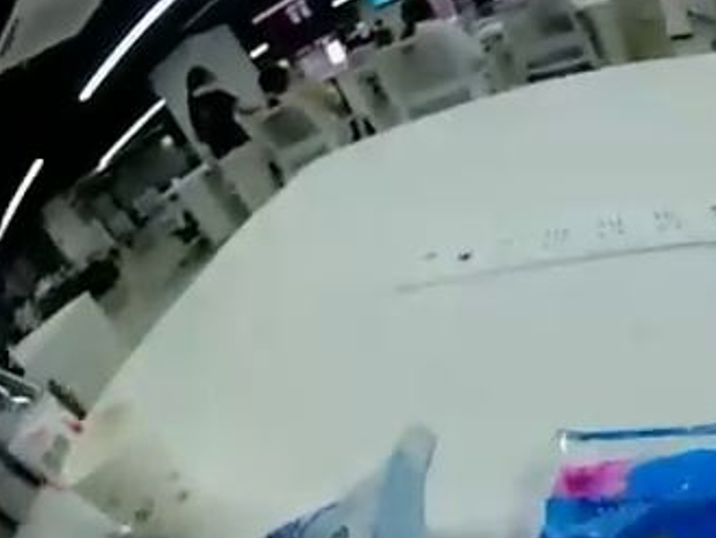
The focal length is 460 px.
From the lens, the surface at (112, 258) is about four hundred seventy-four centimetres away.
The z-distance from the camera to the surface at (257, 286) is fifty-four centimetres.
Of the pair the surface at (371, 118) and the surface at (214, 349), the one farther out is the surface at (371, 118).
